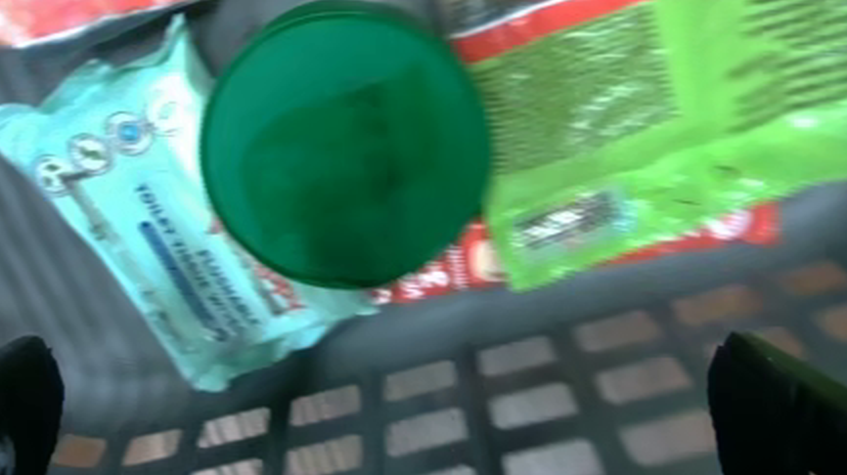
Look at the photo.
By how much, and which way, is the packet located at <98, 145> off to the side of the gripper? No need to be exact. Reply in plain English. It comes to 0.09 m to the left.
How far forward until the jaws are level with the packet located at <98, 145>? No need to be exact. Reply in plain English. Approx. 0.10 m.
